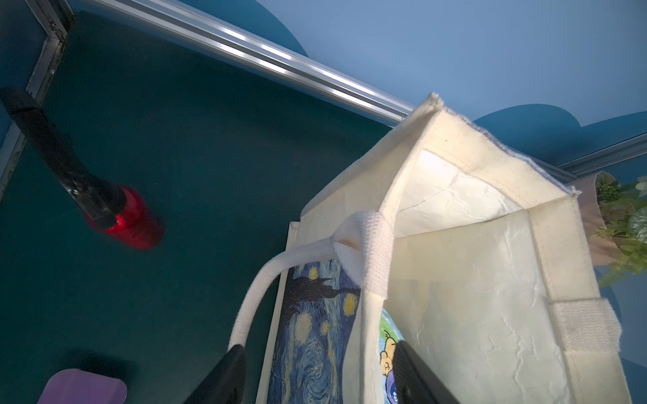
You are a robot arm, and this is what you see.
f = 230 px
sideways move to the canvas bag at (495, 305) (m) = right by 0.17
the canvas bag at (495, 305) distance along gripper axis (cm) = 10
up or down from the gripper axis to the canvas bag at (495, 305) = down
